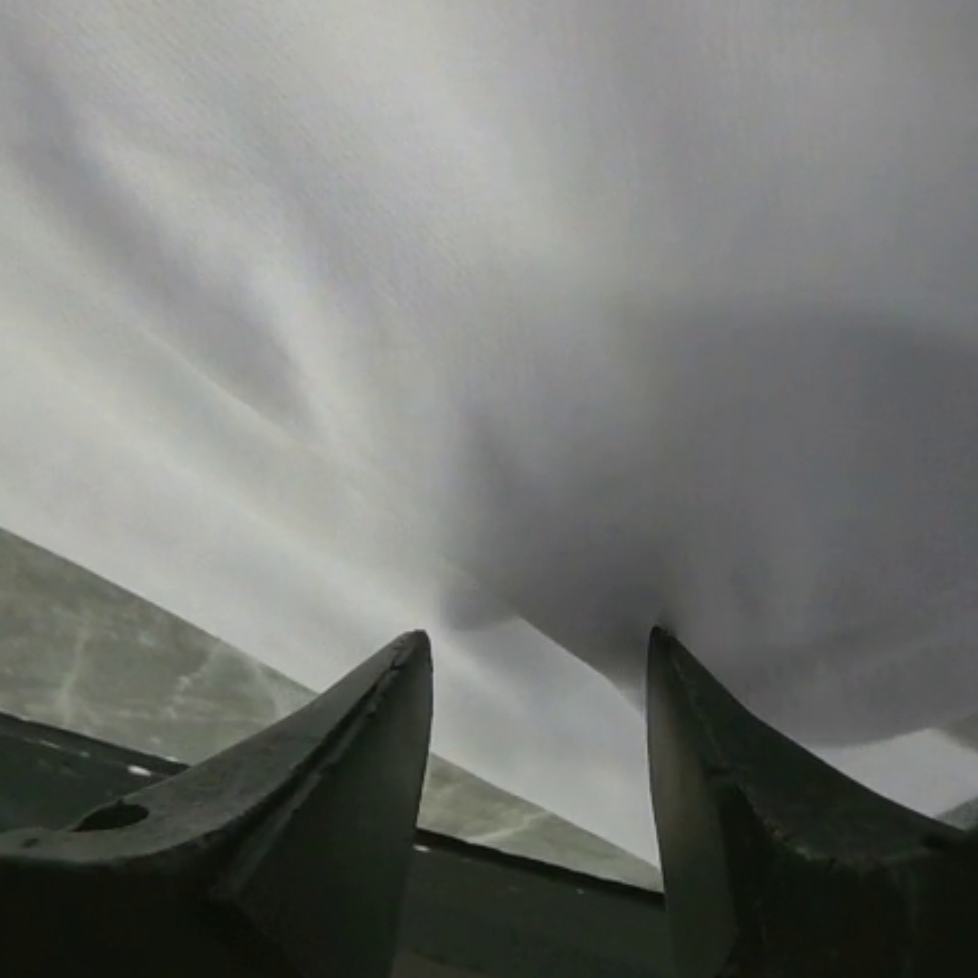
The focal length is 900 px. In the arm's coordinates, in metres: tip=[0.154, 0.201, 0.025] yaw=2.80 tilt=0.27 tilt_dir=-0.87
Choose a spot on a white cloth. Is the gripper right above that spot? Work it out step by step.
White cloth: at (819, 336)
Going straight down, the gripper lands at: (550, 613)
Gap right in the picture ~ 0.035 m
Gap up in the picture ~ 0.057 m
Picture right, in the arm's axes = (cos(yaw), sin(yaw)) = (cos(2.80), sin(2.80)) = (-0.942, 0.335)
Picture up, in the arm's axes = (-sin(yaw), cos(yaw)) = (-0.335, -0.942)
Move = gap right * picture right + gap up * picture up = 0.035 * (-0.942, 0.335) + 0.057 * (-0.335, -0.942) = (-0.052, -0.042) m
Goal = tip + move = (0.154, 0.201) + (-0.052, -0.042) = (0.102, 0.159) m
Length of the move = sqrt((-0.052)**2 + (-0.042)**2) = 0.067 m
Lined up (within 0.02 m)? 0.067 >= 0.02, so no
